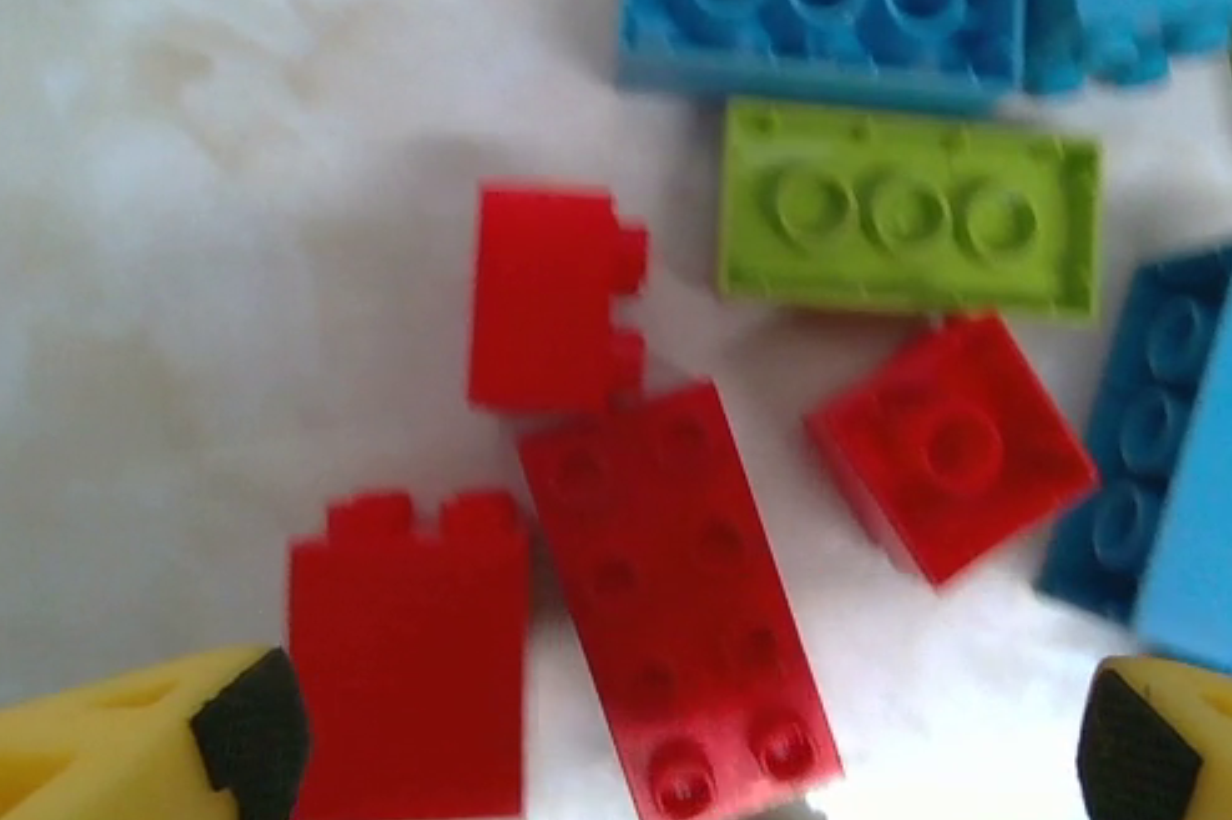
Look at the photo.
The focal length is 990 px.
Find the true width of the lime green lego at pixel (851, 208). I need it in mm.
32
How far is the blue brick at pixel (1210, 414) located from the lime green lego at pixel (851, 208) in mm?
62
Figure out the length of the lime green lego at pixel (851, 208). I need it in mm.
64
